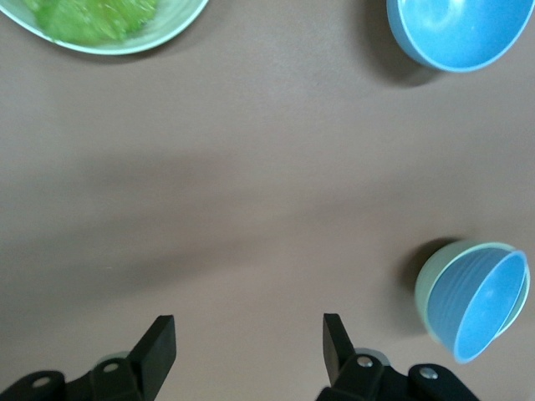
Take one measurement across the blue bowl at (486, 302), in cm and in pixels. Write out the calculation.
True size: about 11.5 cm
Edges: (444, 344), (504, 249)
Apparent size = sqrt((504 - 444)^2 + (344 - 249)^2) = 112 px
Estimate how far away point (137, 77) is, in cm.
28.9
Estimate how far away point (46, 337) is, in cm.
33.7
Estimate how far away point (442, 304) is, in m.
0.329
